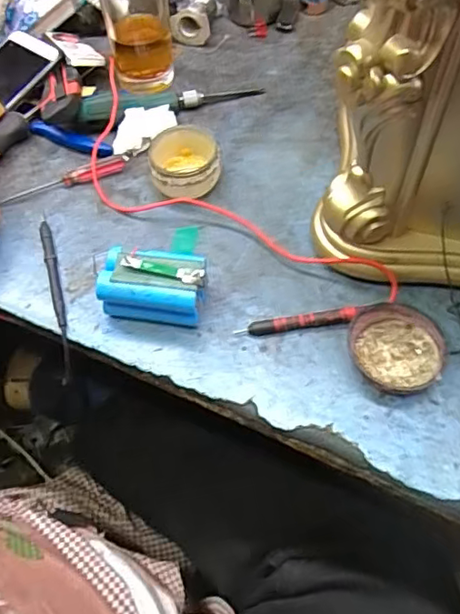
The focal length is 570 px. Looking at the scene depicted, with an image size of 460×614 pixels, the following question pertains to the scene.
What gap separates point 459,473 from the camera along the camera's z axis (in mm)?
374

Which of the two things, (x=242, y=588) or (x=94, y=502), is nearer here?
(x=242, y=588)

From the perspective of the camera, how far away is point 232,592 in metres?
0.524

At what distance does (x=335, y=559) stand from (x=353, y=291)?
199 mm

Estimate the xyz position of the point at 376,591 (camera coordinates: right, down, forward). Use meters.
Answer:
(0.103, 0.198, 0.447)

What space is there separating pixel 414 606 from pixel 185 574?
24.5 centimetres

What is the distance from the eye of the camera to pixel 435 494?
368 mm

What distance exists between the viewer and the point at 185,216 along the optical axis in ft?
1.574

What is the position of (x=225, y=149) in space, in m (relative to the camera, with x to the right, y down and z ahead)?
(-0.005, -0.149, 0.518)

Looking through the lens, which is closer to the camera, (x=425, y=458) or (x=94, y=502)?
(x=425, y=458)

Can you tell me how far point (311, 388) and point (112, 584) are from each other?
0.220 metres

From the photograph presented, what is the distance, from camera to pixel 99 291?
403 millimetres

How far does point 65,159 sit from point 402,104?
13.35 inches

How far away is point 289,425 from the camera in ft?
1.287

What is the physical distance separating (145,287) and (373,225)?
0.165 metres

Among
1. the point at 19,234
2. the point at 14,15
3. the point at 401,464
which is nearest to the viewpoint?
the point at 401,464

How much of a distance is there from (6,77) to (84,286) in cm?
27.6

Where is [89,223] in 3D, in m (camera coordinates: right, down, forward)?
(-0.122, -0.073, 0.480)

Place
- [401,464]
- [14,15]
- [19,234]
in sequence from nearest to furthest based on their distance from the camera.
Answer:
1. [401,464]
2. [19,234]
3. [14,15]

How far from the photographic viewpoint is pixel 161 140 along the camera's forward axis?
0.488 meters

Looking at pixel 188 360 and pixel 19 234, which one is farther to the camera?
pixel 19 234

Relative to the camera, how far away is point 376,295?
44.0 centimetres

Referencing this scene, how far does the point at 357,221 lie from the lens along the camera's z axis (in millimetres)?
395
